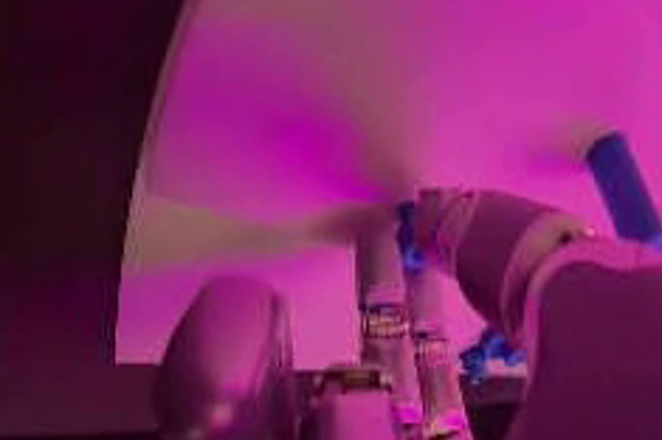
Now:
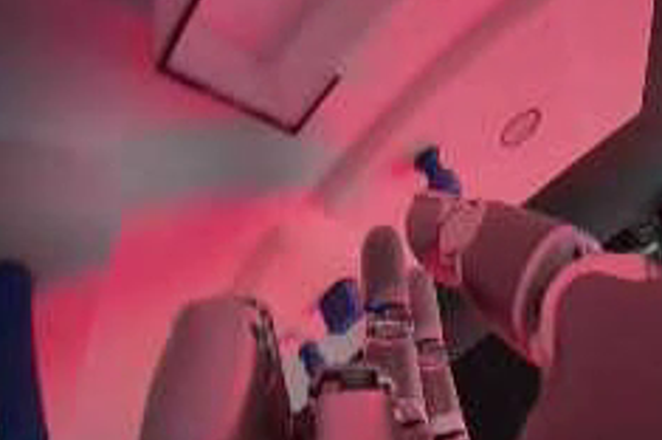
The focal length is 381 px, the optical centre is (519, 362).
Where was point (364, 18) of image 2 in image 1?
out of view
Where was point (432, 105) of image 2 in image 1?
out of view
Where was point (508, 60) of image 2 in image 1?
out of view
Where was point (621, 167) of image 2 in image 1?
out of view
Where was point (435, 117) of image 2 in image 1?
out of view
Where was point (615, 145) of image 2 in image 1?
out of view
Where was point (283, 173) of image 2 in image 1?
out of view
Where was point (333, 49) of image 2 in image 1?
out of view
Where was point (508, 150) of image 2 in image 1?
out of view
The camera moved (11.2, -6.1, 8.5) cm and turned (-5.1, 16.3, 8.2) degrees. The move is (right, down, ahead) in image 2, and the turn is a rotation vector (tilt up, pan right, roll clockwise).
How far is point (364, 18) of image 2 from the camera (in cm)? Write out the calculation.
Same point in image 1: out of view, so can't triangulate
Depth by eye ≈ 7.1 cm
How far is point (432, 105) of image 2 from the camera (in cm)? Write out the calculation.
Same point in image 1: out of view, so can't triangulate
Depth by eye ≈ 12.6 cm
